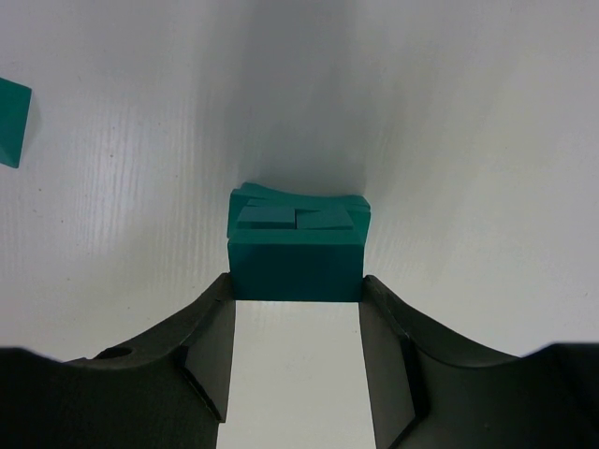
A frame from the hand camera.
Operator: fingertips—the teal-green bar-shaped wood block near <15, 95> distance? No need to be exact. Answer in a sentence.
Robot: The teal-green bar-shaped wood block near <15, 95> lies roughly 19cm from the fingertips.
